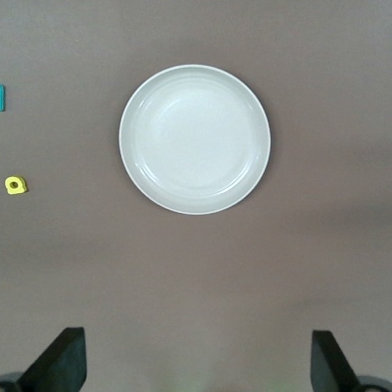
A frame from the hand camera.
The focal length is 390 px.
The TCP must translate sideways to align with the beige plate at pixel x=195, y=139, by 2.9 cm left.
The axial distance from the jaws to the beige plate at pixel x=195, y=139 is 37.6 cm.
